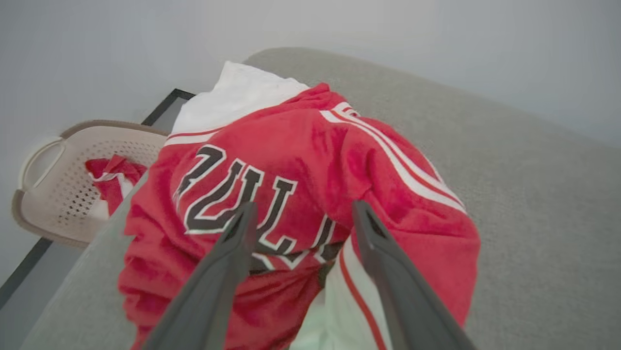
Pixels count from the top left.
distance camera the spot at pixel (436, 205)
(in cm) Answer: Its depth is about 10.6 centimeters.
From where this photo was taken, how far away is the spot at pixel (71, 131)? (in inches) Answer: Somewhere near 17.2 inches.
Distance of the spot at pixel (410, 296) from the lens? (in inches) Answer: Approximately 2.4 inches.
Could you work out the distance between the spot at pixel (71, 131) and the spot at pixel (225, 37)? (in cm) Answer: They're about 35.2 centimeters apart.
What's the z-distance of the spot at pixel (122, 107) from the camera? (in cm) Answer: It's about 54.7 centimeters away.
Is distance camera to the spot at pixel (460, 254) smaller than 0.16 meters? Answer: Yes
